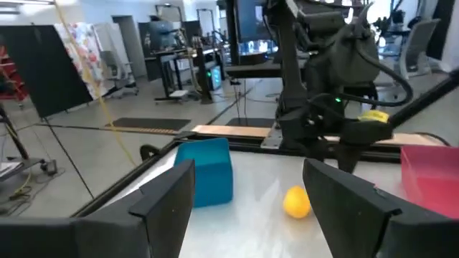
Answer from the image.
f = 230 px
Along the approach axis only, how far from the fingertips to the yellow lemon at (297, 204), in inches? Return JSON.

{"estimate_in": 9.1}

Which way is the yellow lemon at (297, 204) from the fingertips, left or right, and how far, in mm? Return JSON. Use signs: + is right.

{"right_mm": 101}

